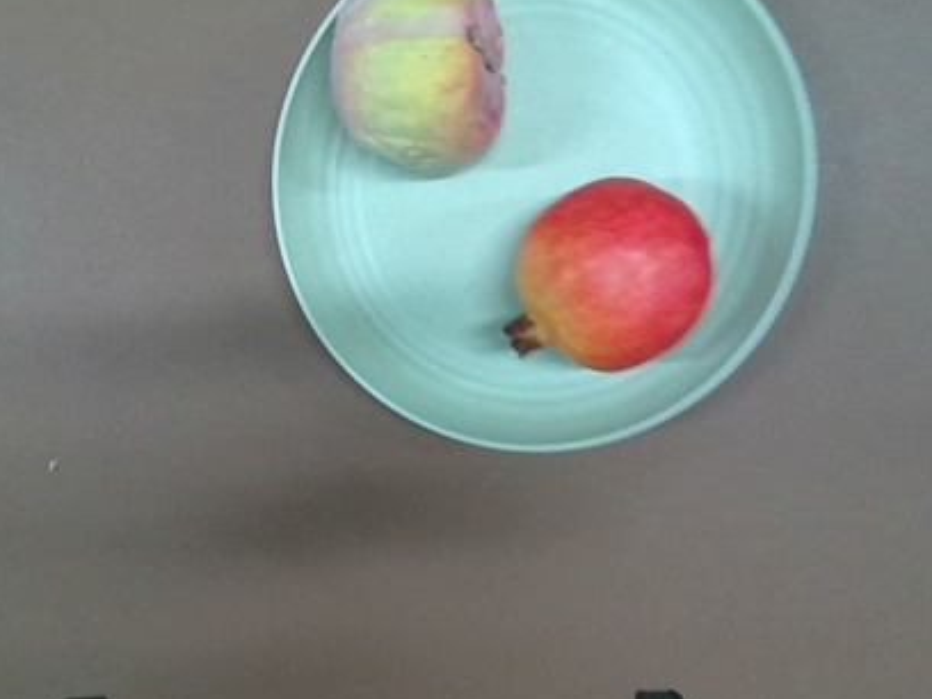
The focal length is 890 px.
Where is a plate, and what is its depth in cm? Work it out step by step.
Pixel: (647, 69)
Endpoints: (272, 177), (814, 177)
Apparent size = 814 - 272 = 542 px
True size: about 22.6 cm
Depth = focal length * true size / apparent size = 890 * 22.6 / 542 = 37.1 cm
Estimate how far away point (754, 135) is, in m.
0.366
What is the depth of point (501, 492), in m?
0.417
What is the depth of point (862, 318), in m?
0.381
